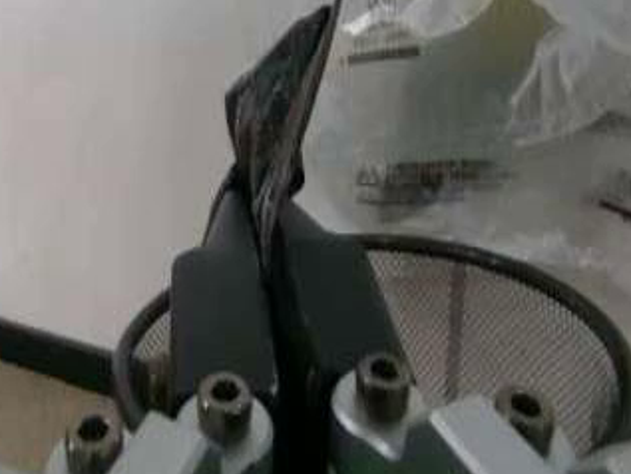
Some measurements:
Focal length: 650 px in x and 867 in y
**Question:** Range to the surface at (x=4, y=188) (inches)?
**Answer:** approx. 30.1 in

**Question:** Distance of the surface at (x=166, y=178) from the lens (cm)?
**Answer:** approx. 66.0 cm

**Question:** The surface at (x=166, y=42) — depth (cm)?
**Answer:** approx. 63.1 cm

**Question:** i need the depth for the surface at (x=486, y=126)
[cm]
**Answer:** approx. 49.9 cm

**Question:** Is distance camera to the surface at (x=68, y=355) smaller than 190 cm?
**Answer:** yes

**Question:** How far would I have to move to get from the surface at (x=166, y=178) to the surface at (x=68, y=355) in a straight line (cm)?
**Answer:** approx. 25.2 cm

